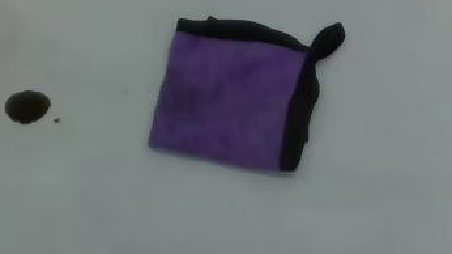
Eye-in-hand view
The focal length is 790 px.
<question>230mm wide hole, the rag pass or not
Yes or no?</question>
<answer>Yes</answer>
<question>What depth would a depth sensor at the camera report for the rag in millimeters? No need to be exact. Leave out the unit.</question>
<answer>582</answer>
